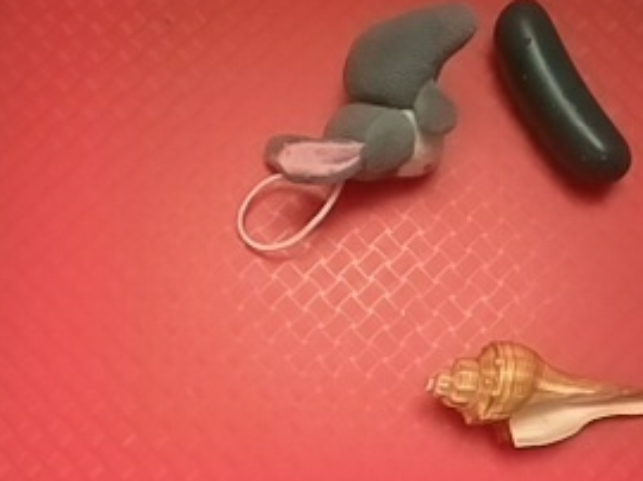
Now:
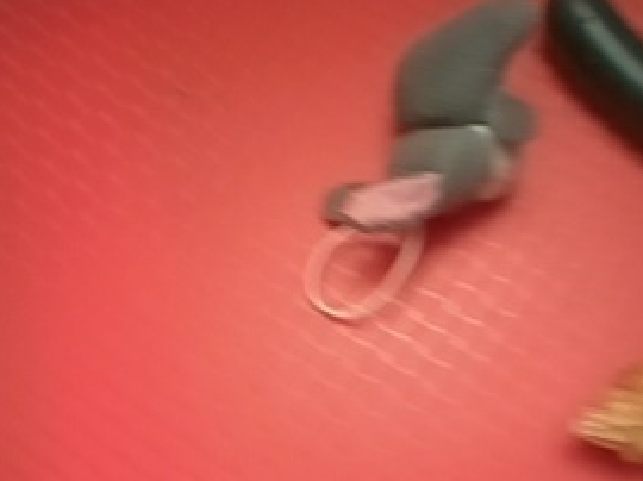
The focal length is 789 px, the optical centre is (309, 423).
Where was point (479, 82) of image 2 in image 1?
[416, 74]
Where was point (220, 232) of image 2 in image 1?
[172, 151]
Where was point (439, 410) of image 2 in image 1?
[324, 348]
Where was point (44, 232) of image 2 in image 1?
[17, 116]
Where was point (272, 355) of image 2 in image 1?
[193, 269]
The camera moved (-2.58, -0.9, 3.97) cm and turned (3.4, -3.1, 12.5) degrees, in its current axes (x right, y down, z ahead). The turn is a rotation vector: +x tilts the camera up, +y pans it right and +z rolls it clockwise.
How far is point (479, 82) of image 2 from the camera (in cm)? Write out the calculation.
Same point in image 1: (416, 74)
Lens distortion: small
With the camera's turn undone = (416, 74) rotated by (-3.4, 3.1, -12.5) degrees = (384, 107)
Disparity in x = 384 - 479 = -95 px
Pixels from centre = 384 - 309 = 75 px
Depth = (focal length × move right - pixels from centre × move ahead) / disparity = (789 × (-2.58) - 75 × 3.97) / (-95) = (-2035.62 - 297.75) / (-95) = -2333.37 / (-95) = 24.6 cm
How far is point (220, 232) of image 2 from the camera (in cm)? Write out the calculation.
Same point in image 1: (172, 151)
Lens distortion: small
With the camera's turn undone = (172, 151) rotated by (-3.4, 3.1, -12.5) degrees = (168, 235)
Disparity in x = 168 - 220 = -52 px
Pixels from centre = 168 - 309 = -141 px
Depth = (focal length × move right - pixels from centre × move ahead) / disparity = (789 × (-2.58) - (-141) × 3.97) / (-52) = (-2035.62 - (-559.77)) / (-52) = -1475.85 / (-52) = 28.4 cm
